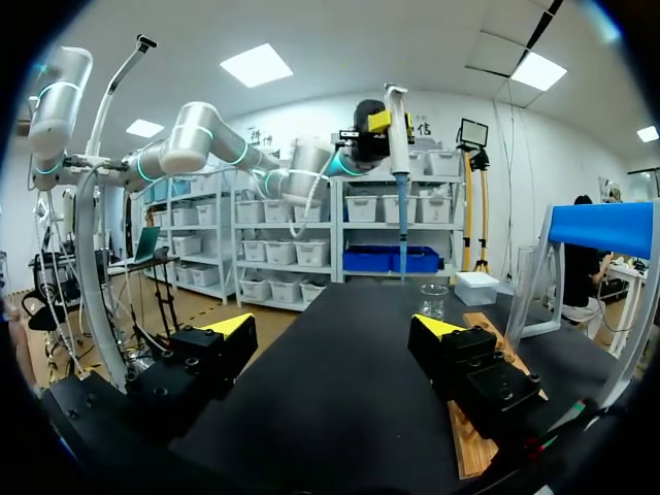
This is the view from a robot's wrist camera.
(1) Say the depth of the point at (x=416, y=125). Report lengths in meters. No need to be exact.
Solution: Around 2.16 meters.
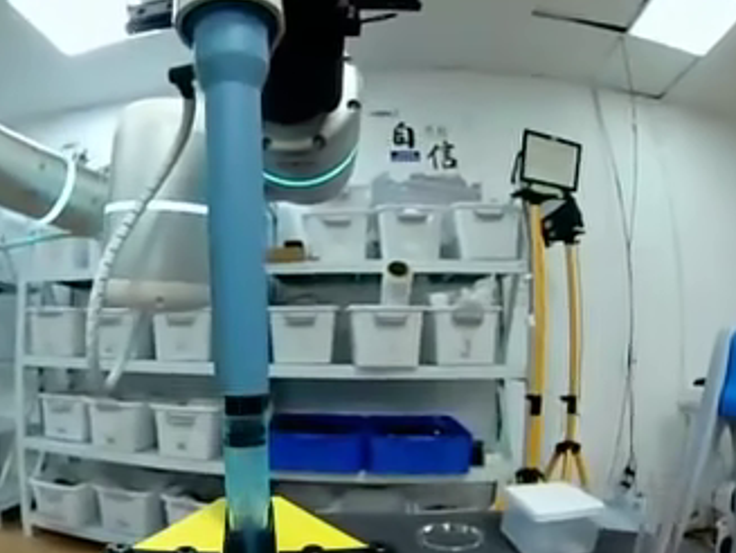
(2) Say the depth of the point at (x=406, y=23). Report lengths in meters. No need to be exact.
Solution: Around 2.25 meters.
